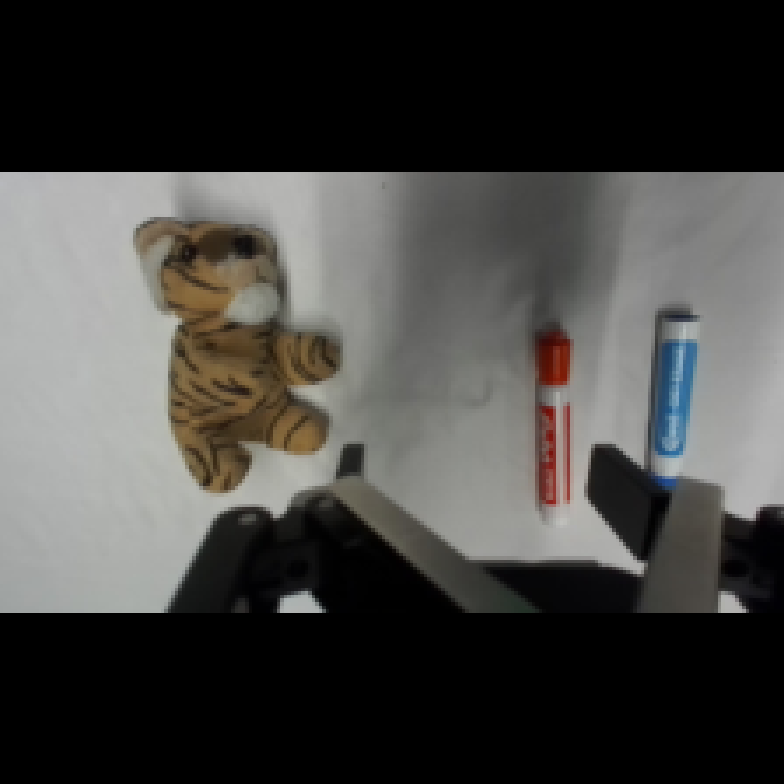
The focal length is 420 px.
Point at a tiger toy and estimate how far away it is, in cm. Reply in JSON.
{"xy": [232, 372], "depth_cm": 20.2}
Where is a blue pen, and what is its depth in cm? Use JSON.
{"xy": [680, 337], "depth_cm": 23.5}
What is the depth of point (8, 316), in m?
0.273
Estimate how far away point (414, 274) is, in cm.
24.8
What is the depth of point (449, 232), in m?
0.240
